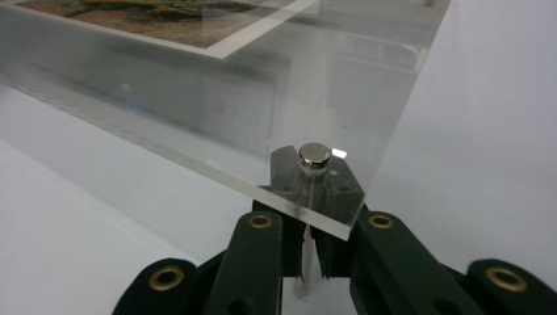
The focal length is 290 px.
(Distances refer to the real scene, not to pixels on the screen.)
distance from point (223, 226) to point (461, 79)? A rough figure will do.
=> 160 mm
Tell me if point (101, 130) is beyond 400 mm from the camera. Yes or no?
=> no
How far off is point (499, 163) from point (101, 130)? A rough figure will do.
=> 223 mm
For point (223, 226) and point (436, 120), which is farther from the camera?
=> point (436, 120)
Camera distance of point (551, 117)? A rough figure will do.
=> 146 mm
How far into the scene is point (499, 163), counting from the camera? A rough figure will do.
=> 135 mm
What is the Euclidean distance between point (155, 250) and point (436, 120)? A rough figure will do.
=> 157 mm
